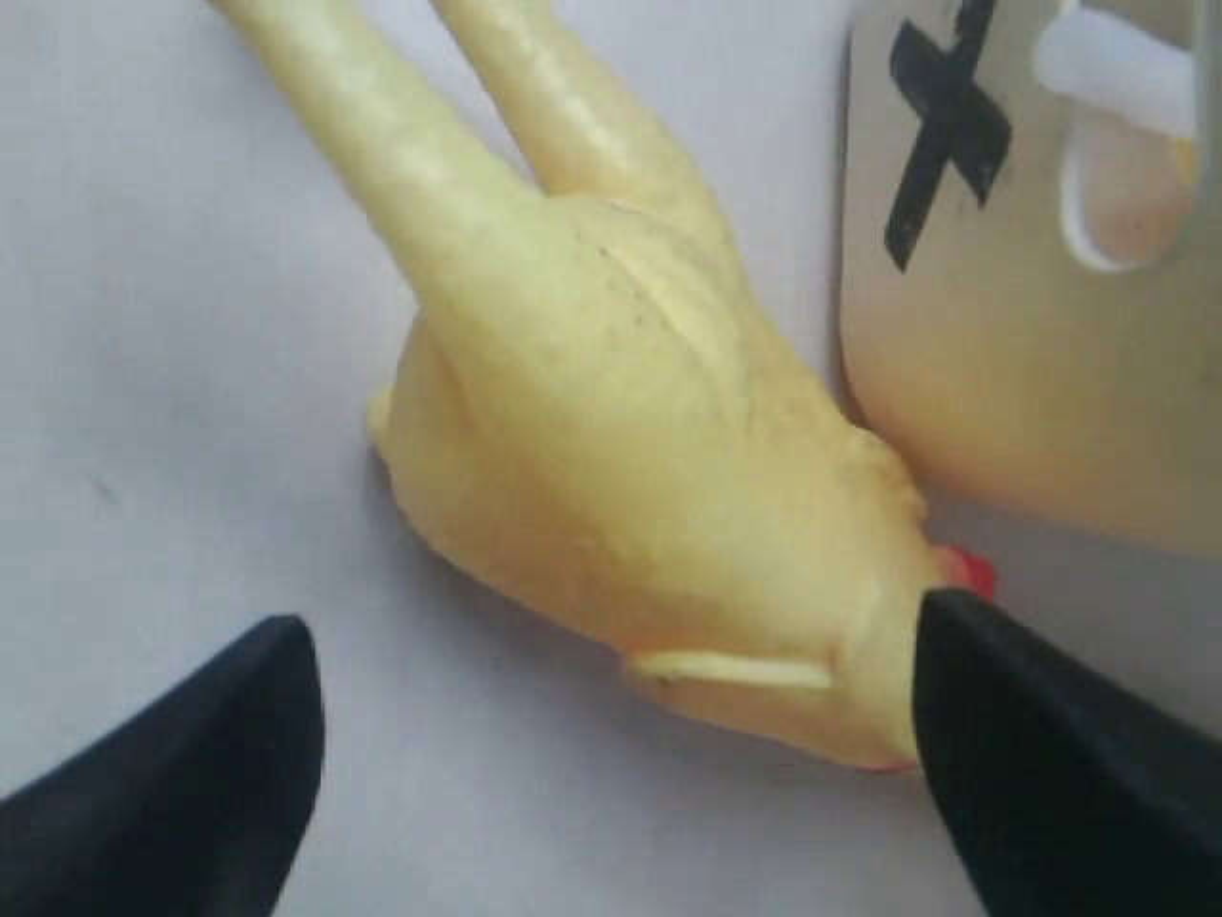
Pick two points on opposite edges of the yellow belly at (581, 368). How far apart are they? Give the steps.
Actual span ~ 7.6 cm
Endpoints: (395, 498), (740, 258)
Span in the image = sqrt((740 - 395)**2 + (498 - 258)**2) = 420 px
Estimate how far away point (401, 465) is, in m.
0.169
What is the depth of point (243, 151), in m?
0.212
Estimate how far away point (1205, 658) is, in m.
0.262
